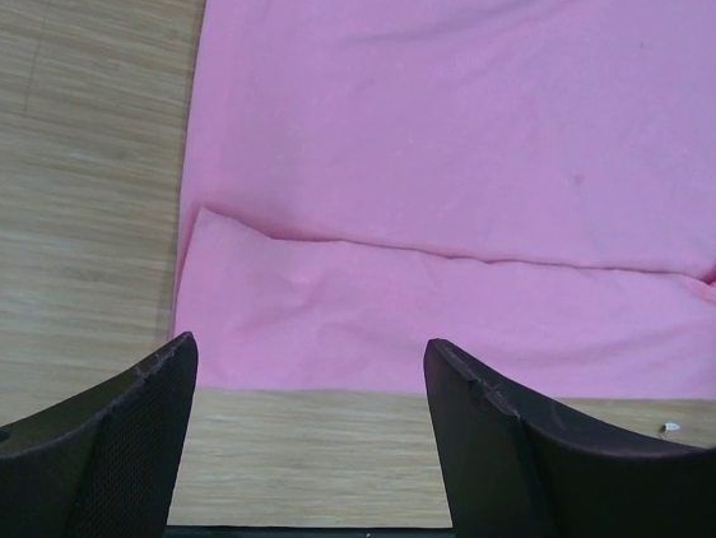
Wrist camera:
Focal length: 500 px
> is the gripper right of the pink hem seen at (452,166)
No
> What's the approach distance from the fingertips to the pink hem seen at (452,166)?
Around 0.180 m
